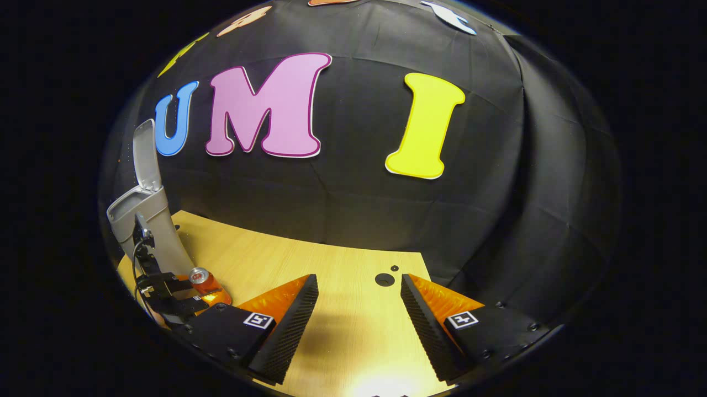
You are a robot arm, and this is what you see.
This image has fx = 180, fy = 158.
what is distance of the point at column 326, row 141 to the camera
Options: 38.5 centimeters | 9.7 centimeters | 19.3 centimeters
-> 38.5 centimeters
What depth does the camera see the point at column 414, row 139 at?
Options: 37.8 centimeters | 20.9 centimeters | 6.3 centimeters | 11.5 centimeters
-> 37.8 centimeters
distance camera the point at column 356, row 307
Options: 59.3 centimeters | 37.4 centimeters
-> 37.4 centimeters
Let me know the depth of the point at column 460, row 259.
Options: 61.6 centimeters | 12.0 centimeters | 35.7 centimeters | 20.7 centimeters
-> 61.6 centimeters
